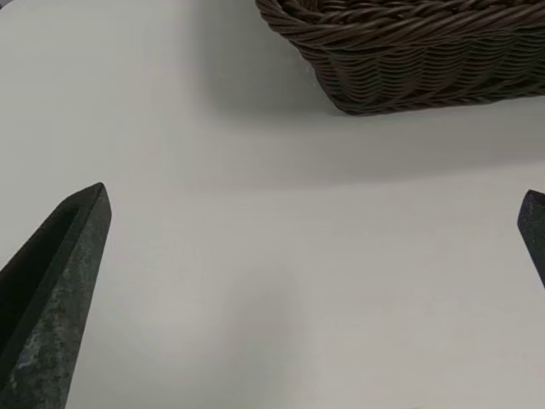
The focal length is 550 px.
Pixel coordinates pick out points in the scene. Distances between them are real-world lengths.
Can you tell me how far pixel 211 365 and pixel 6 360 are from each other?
0.681 feet

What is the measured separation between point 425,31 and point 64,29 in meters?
0.296

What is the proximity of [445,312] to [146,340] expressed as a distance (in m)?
0.151

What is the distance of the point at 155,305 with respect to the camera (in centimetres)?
29.2

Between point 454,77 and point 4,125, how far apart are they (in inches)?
11.48

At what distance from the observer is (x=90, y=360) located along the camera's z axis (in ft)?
0.919

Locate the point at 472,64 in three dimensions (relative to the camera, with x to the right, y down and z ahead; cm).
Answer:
(10.4, -7.3, 29.0)

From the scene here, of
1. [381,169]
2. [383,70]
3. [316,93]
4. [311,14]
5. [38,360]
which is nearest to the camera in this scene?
[38,360]

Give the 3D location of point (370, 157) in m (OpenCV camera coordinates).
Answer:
(0.057, -0.027, 0.324)

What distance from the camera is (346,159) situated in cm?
32.6

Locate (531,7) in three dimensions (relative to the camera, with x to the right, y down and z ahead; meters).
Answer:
(0.108, -0.082, 0.233)

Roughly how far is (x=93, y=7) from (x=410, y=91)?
0.261m

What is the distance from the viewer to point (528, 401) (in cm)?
24.5

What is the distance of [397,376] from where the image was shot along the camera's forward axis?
0.846ft

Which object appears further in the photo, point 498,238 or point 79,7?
point 79,7

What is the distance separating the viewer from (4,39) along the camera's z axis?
422 millimetres

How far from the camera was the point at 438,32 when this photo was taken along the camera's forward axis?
0.774ft

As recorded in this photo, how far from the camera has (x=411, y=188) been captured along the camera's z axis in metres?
0.310

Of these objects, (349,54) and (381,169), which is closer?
(349,54)

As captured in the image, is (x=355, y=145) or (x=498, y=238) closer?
(x=498, y=238)

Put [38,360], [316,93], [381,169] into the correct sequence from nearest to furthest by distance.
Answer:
[38,360], [381,169], [316,93]

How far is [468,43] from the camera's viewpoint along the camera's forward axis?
264mm

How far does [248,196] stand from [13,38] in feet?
0.799
